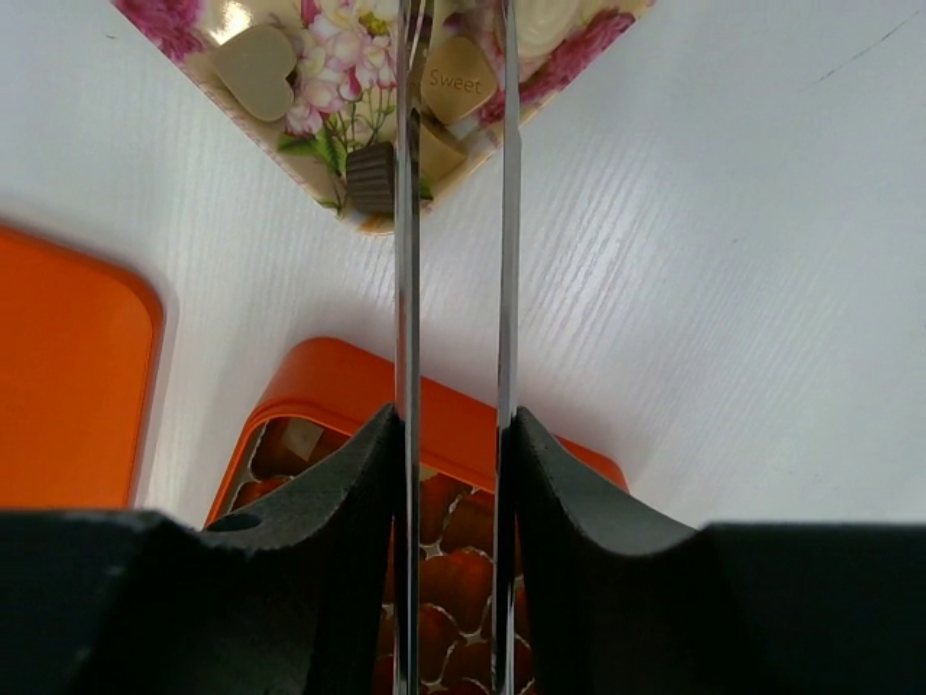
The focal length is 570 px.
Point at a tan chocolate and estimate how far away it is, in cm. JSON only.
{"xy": [255, 64], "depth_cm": 19.2}
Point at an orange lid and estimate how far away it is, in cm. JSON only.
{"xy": [81, 322], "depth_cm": 24.9}
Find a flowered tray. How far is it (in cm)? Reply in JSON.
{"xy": [342, 80], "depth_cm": 20.5}
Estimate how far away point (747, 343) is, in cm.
25.6
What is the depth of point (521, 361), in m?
0.259
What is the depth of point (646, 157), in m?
0.219
